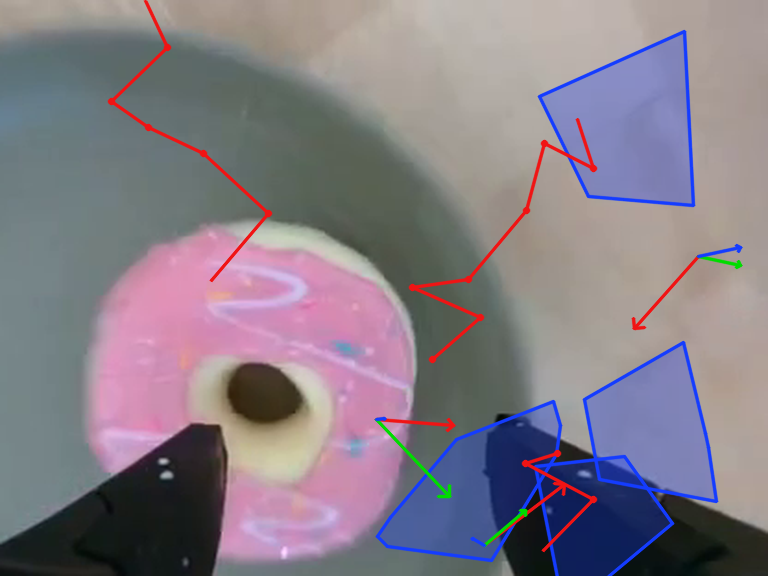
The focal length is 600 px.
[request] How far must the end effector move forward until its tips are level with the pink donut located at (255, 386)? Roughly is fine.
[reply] Approximately 34 millimetres.
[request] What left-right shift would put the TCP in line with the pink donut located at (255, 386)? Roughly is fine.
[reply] About 21 millimetres to the left, I think.
